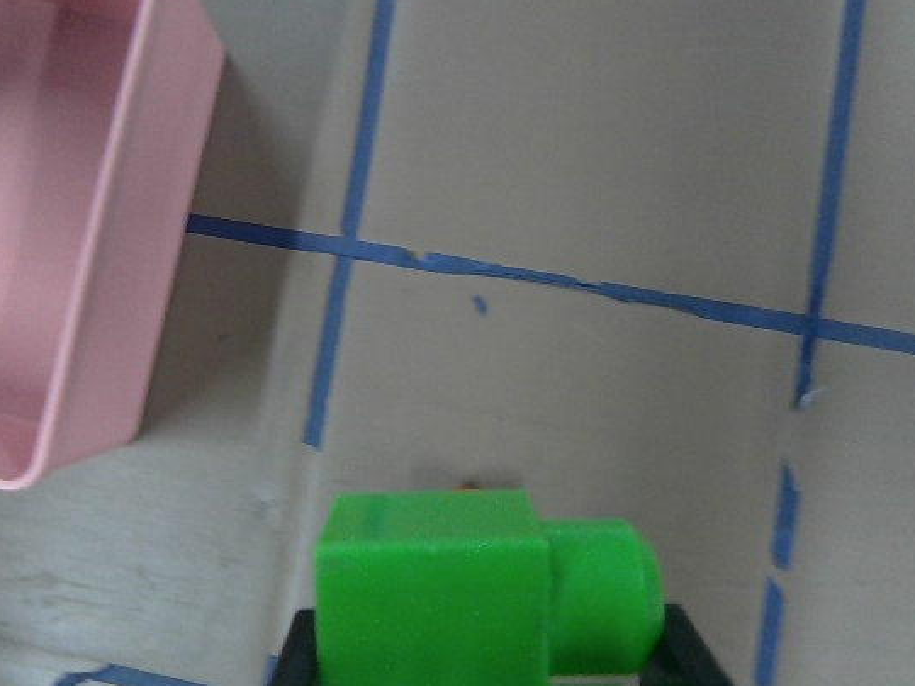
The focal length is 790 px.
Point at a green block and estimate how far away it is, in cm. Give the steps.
Location: (452, 598)
Endpoints: (318, 629), (659, 629)
Apparent size = 659 - 318 = 341 px
Actual size ~ 5.9 cm
Distance from the camera = focal length * actual size / apparent size = 790 * 5.9 / 341 = 13.7 cm
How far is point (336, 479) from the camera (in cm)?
40.2
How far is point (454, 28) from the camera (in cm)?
40.6
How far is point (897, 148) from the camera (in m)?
0.388
